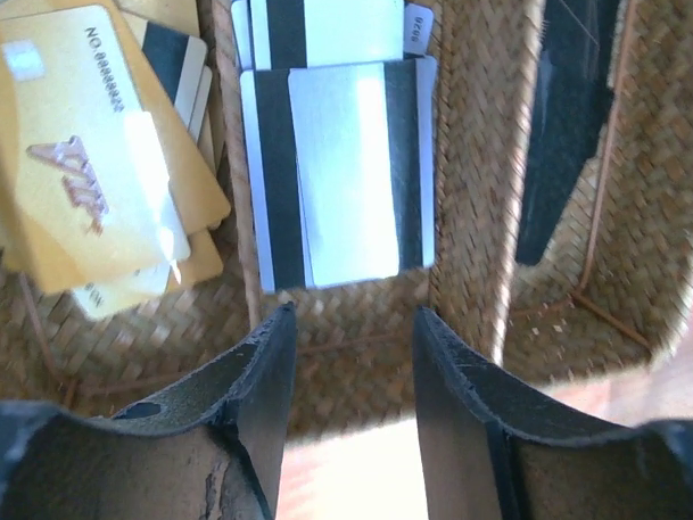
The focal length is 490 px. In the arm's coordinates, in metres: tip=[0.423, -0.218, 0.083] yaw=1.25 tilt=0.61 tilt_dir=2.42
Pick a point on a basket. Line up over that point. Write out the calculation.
Basket: pixel (26, 351)
Going straight down, the gripper lands at: (321, 260)
Offset right in the picture ≈ -0.108 m
Offset up in the picture ≈ -0.024 m
Picture right, in the arm's axes = (cos(yaw), sin(yaw)) = (cos(1.25), sin(1.25)) = (0.315, 0.949)
Picture up, in the arm's axes = (-sin(yaw), cos(yaw)) = (-0.949, 0.315)
Move = offset right × picture right + offset up × picture up = -0.108 × (0.315, 0.949) + (-0.024) × (-0.949, 0.315) = (-0.011, -0.110) m
Target = tip + move = (0.423, -0.218) + (-0.011, -0.110) = (0.412, -0.328) m
Distance to move = √((-0.011)² + (-0.110)²) = 0.111 m
Already lined up (within 0.02 m)? 0.111 ≥ 0.02, so no
